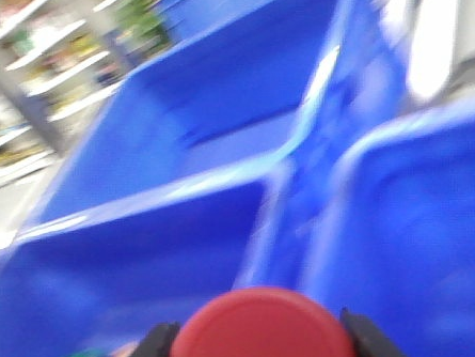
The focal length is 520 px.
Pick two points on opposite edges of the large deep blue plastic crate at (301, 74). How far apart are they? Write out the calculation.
Real span ≈ 48.9 cm
Edge pixels: (35, 220), (383, 39)
Apparent span = √((383 − 35)² + (220 − 39)²) = 392 px
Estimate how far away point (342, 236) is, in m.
0.349
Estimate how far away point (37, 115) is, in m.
1.305
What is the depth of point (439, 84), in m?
0.642
